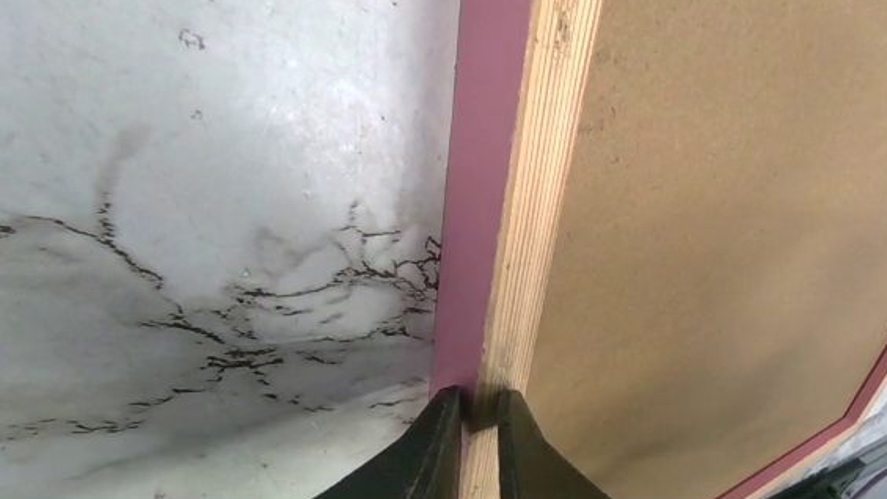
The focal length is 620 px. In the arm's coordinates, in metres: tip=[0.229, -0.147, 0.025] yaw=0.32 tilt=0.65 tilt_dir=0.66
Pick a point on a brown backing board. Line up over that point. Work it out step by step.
Brown backing board: at (790, 143)
Where the gripper would land: (480, 402)
Error right in the picture ≈ 0.118 m
Error up in the picture ≈ 0.036 m
Picture right, in the arm's axes = (cos(yaw), sin(yaw)) = (cos(0.32), sin(0.32)) = (0.949, 0.315)
Picture up, in the arm's axes = (-sin(yaw), cos(yaw)) = (-0.315, 0.949)
Move = error right × picture right + error up × picture up = 0.118 × (0.949, 0.315) + 0.036 × (-0.315, 0.949) = (0.101, 0.071) m
Target = tip + move = (0.229, -0.147) + (0.101, 0.071) = (0.330, -0.076) m
Length of the move = √(0.101² + 0.071²) = 0.123 m
Lined up already (within 0.02 m)? 0.123 ≥ 0.02, so no
